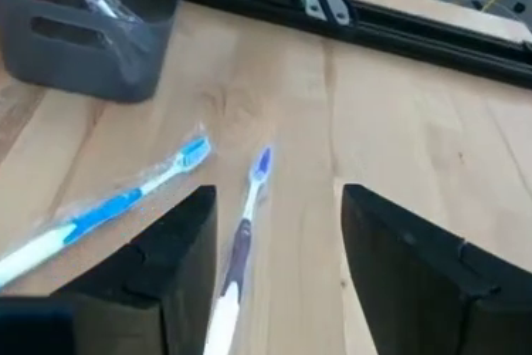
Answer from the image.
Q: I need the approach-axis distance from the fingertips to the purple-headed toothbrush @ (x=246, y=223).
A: 0.171 m.
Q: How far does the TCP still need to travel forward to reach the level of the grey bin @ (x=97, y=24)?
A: 0.223 m.
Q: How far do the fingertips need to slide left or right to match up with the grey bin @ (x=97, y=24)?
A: Left: 0.106 m.
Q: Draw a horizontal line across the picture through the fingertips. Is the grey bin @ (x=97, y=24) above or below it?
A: Above.
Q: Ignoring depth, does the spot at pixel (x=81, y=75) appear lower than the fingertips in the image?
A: No.
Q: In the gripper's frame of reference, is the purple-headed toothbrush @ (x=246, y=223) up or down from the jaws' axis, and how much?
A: Down: 0.115 m.
